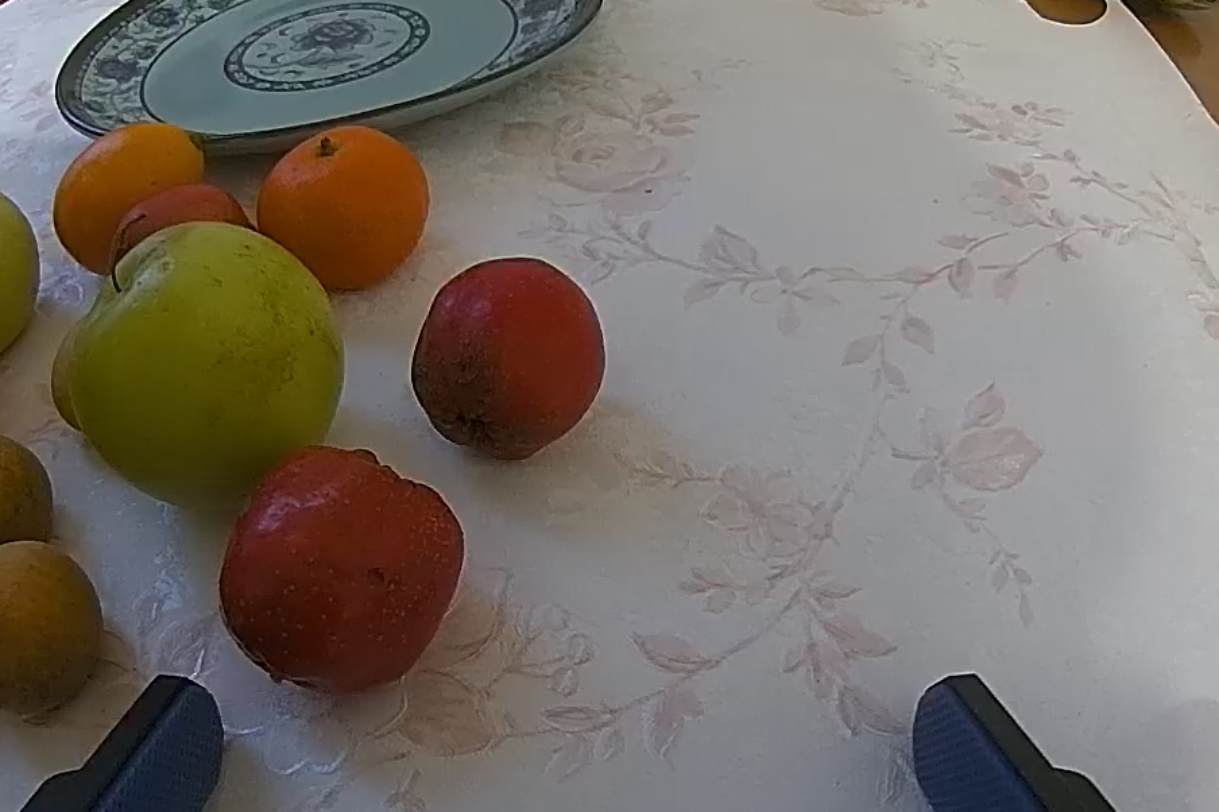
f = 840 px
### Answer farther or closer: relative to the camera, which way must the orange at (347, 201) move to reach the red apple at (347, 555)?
Closer

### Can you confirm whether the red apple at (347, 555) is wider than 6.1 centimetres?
Nope

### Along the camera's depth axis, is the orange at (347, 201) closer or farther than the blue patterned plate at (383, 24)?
Closer

